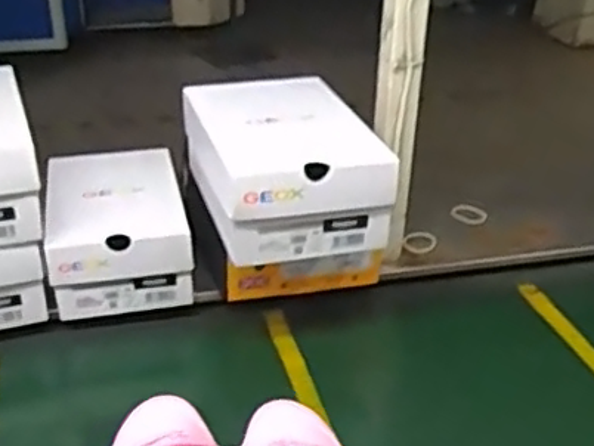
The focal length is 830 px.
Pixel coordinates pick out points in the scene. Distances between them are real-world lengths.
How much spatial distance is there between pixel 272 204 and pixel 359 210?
10.0 cm

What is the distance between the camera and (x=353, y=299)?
3.581 feet

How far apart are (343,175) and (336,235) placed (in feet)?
0.236

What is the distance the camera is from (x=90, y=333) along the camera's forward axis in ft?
3.301

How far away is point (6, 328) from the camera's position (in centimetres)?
96.8

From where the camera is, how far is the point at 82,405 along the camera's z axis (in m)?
1.029

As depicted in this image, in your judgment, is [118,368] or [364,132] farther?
[118,368]

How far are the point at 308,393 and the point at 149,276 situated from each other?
23.5cm

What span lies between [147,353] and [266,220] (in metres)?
0.284

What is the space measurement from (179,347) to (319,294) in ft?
0.646

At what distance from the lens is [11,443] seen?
1.008m

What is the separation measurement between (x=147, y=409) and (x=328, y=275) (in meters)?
0.426

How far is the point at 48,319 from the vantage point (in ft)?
3.222

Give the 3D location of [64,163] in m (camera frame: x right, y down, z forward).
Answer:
(-0.320, -0.080, 1.157)

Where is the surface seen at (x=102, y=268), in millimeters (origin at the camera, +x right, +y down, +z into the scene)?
(-226, 53, 965)

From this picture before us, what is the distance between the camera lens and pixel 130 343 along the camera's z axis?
102.7 centimetres

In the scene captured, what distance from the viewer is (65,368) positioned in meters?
1.012

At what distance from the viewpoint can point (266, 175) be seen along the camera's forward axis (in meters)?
0.854

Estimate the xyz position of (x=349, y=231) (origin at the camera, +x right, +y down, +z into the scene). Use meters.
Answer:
(0.057, 0.010, 0.911)
